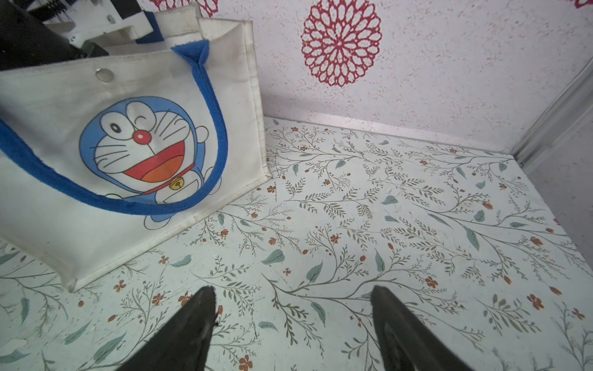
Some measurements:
Input: how much distance between gripper fingers and the bag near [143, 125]
Answer in inches. A rough figure will do. Say it as you would aloud.
Output: Nine inches.
